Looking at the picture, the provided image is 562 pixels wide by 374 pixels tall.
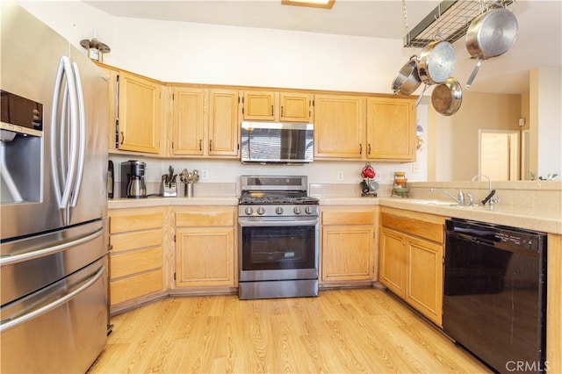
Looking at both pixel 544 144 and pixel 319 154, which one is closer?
pixel 319 154

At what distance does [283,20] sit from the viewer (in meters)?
2.91

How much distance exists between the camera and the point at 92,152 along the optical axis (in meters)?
1.51

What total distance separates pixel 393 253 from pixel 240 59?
2.60 m

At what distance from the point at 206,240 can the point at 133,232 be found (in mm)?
607

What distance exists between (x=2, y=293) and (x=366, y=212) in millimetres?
2579

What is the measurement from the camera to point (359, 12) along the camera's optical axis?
274cm

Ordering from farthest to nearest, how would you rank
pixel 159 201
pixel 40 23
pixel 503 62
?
pixel 503 62 > pixel 159 201 > pixel 40 23

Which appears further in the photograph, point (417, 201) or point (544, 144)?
point (544, 144)

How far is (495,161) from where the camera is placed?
5.52 m

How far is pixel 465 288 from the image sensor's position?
5.41 ft

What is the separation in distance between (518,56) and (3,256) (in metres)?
5.38

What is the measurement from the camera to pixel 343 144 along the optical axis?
296cm

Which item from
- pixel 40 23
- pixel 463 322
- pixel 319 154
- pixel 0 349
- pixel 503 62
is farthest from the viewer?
pixel 503 62

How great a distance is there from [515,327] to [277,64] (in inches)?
118

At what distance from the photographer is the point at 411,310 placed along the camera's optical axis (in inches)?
89.1

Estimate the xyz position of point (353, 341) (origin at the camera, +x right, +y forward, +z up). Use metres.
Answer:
(0.49, 1.82, -1.04)

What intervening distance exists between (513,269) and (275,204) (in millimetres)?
1704

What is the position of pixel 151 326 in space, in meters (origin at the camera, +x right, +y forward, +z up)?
(-0.96, 2.00, -1.04)

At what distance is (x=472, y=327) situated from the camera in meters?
1.59

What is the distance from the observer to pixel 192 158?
113 inches

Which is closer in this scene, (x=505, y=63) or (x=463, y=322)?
(x=463, y=322)

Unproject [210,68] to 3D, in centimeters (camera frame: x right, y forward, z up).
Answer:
(-79, 301, 132)
